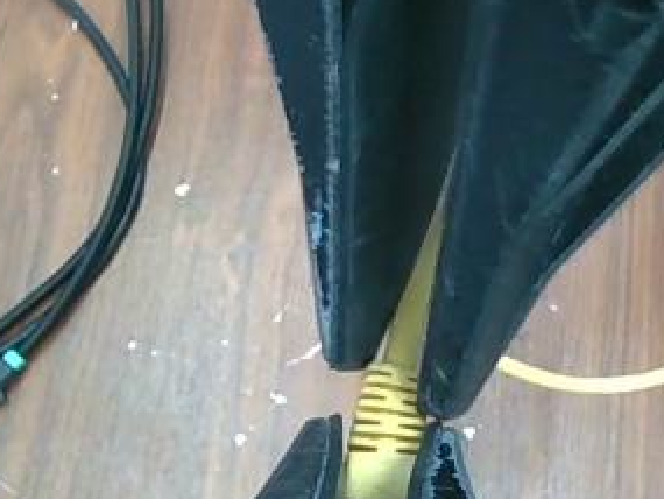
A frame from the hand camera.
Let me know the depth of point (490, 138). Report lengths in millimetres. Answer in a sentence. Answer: Seen from the camera, point (490, 138) lies at a depth of 106 mm.
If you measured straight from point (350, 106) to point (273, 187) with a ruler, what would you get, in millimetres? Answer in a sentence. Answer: Point (350, 106) and point (273, 187) sit about 357 mm from each other.
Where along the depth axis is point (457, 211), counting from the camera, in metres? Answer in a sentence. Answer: The distance from the camera to point (457, 211) is 0.117 m.
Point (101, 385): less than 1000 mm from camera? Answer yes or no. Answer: yes
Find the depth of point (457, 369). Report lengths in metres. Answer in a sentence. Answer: The distance between the lens and point (457, 369) is 0.132 m.
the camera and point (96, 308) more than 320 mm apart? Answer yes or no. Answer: yes
